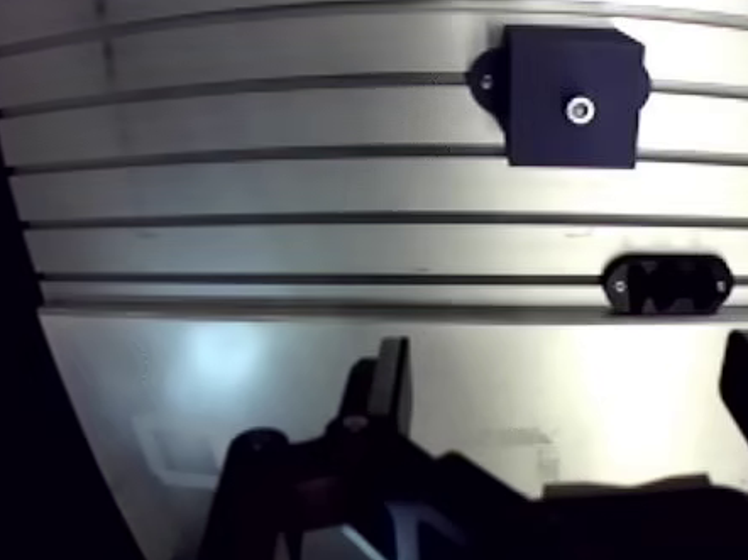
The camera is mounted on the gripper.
- Can you estimate how wide the small black holder actually is? No need to be exact.
- 5cm
- From where this photo was taken, how far away is the dark block? No need to be exact.
- 33cm
- Depth reading at the small black holder? No need to be exact.
- 46cm
